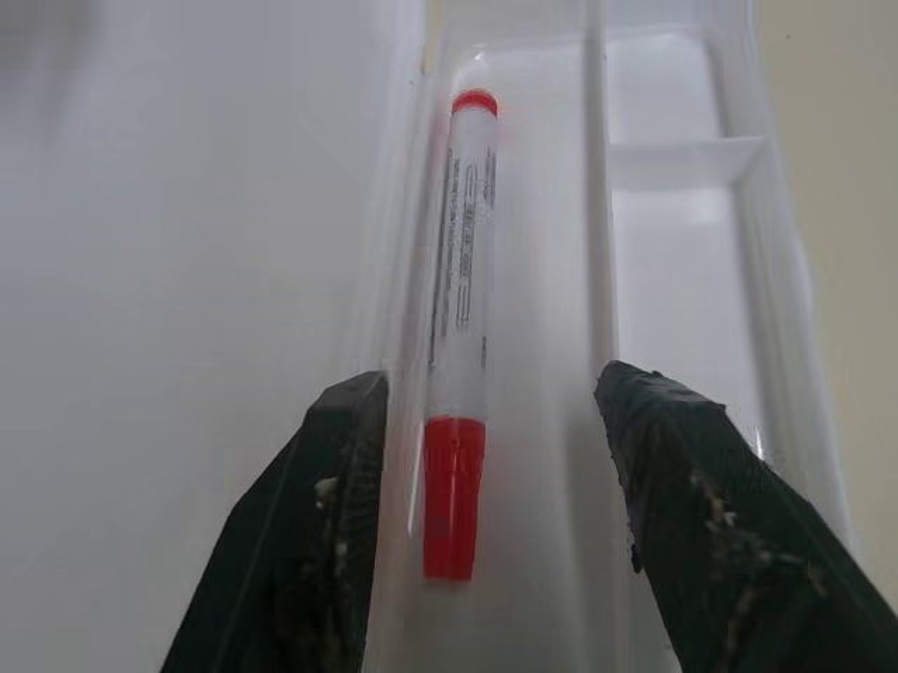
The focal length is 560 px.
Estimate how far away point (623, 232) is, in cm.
14.5
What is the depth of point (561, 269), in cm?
14.4
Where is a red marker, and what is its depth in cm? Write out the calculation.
Pixel: (460, 373)
Edges: (430, 333), (486, 336)
Apparent span = sqrt((486 - 430)**2 + (336 - 333)**2) = 56 px
True span ~ 1.3 cm
Distance from the camera = focal length * true span / apparent span = 560 * 1.3 / 56 = 13.0 cm
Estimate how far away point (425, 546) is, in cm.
11.6
